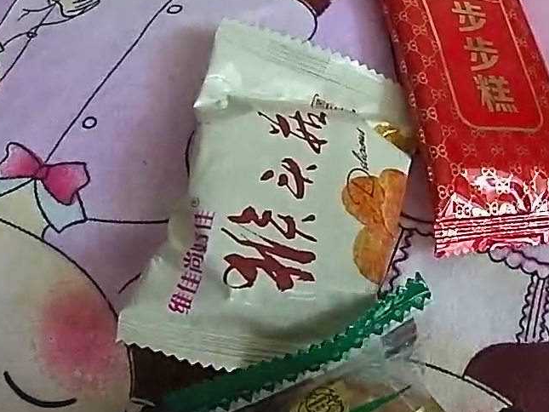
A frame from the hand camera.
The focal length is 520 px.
In a coordinate system for this image where y increases upward, would the white packet near x=279, y=204 get a higher y value than the long red packet near x=479, y=87? No
After rotating the image 180 degrees, does the long red packet near x=479, y=87 appear to the left of the white packet near x=279, y=204? Yes
If a robot sorting these two by position mixed up its rule and ordered them left-to-right instead of right-to-left, which comes first, the white packet near x=279, y=204 or the long red packet near x=479, y=87? The white packet
